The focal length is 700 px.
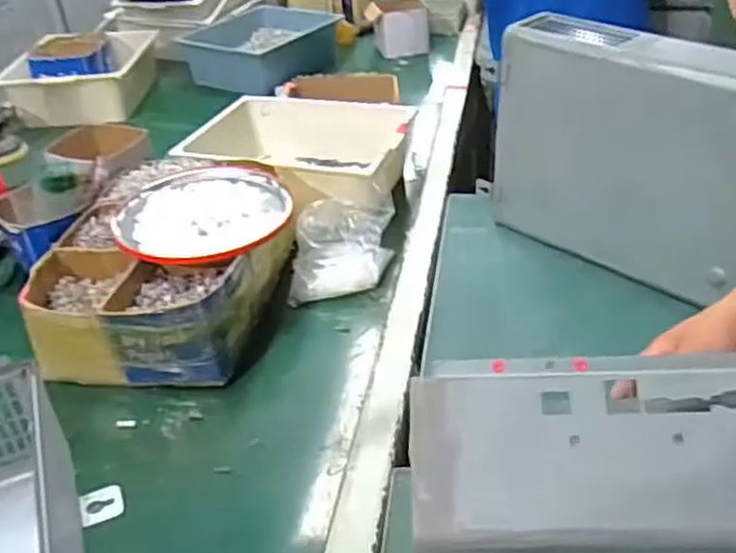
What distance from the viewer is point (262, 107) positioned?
1.31 m

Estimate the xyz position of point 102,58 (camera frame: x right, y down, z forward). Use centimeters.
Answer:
(-56.8, -46.7, 153.4)

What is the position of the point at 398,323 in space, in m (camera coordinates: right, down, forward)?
(0.041, 0.062, 0.927)

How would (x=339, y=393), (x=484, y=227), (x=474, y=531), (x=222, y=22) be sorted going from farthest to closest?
(x=222, y=22) > (x=484, y=227) > (x=339, y=393) > (x=474, y=531)

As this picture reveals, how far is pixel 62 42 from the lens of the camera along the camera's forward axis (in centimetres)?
161.7

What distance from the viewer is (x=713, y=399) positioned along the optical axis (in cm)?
40.7

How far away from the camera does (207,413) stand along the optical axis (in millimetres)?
842

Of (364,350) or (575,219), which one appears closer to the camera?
(364,350)

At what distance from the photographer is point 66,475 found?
21.29 inches

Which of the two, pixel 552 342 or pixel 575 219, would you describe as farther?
pixel 575 219

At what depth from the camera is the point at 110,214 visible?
981mm

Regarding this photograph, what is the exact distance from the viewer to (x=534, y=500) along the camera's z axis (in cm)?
40.6

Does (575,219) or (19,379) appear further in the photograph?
(575,219)

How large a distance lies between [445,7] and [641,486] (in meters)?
1.73

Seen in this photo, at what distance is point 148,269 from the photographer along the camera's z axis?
0.90 meters

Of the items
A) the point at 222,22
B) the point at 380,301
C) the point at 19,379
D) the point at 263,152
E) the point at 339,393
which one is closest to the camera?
the point at 19,379

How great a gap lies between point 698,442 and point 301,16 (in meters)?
1.60

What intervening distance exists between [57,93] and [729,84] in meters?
1.21

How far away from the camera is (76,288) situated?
3.056ft

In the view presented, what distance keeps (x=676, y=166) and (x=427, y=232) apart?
37.4 cm

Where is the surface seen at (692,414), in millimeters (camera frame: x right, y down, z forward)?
(192, 81, 408)

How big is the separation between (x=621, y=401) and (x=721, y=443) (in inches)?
2.37

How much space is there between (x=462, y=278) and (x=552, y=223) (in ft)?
0.60
